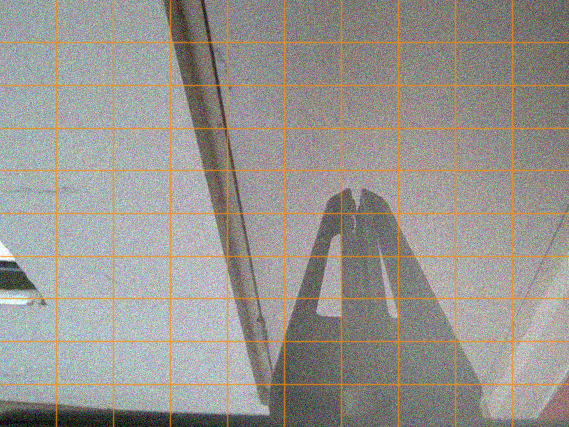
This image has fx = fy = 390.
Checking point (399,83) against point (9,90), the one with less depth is point (399,83).
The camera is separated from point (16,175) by 648 millimeters.
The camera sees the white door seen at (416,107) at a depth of 494 millimeters.
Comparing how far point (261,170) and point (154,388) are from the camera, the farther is point (154,388).
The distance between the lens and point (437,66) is 458 millimeters.
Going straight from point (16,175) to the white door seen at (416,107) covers 621 millimeters.
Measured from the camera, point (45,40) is 500 millimeters away.
